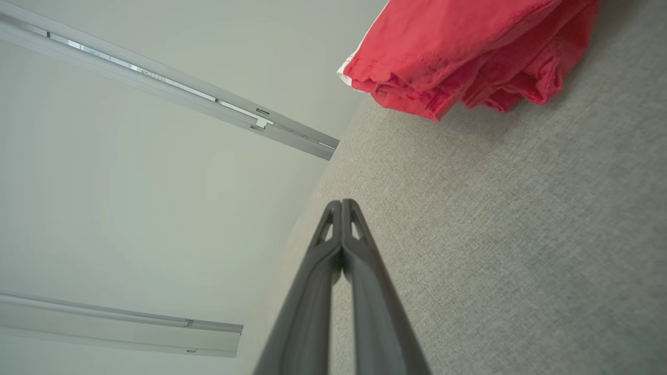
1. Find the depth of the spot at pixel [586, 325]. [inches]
4 in
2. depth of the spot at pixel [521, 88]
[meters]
0.14 m
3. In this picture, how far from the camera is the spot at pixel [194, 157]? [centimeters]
67 cm
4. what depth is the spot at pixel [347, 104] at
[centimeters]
68 cm
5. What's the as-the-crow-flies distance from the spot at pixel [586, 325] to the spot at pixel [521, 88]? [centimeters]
12 cm
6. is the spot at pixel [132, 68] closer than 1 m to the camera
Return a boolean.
True
